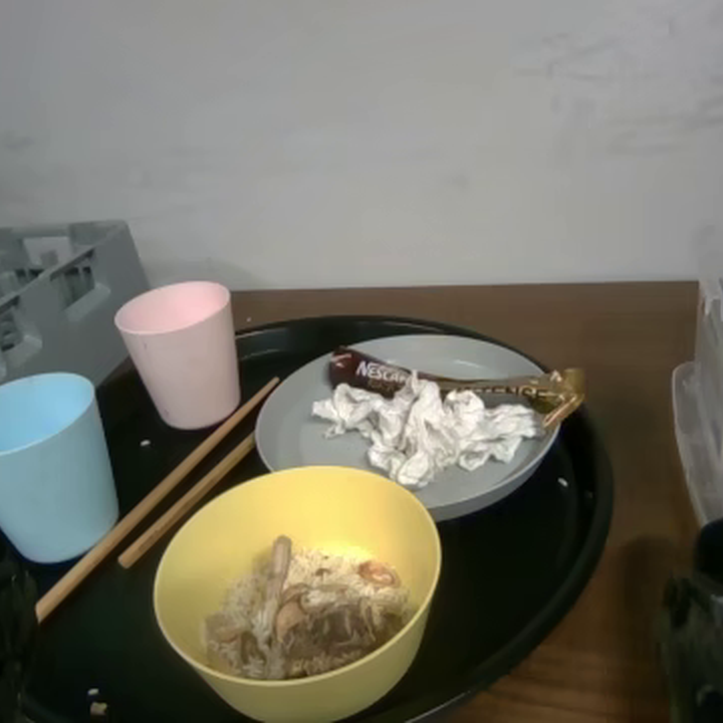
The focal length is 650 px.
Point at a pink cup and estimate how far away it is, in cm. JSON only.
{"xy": [189, 398], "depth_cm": 43.5}
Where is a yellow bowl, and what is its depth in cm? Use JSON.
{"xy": [344, 511], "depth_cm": 32.3}
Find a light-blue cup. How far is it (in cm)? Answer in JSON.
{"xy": [29, 448], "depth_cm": 30.6}
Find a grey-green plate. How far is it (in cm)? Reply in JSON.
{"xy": [456, 358], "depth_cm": 46.5}
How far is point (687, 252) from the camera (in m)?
0.56
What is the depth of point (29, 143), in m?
0.67
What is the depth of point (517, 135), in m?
0.55
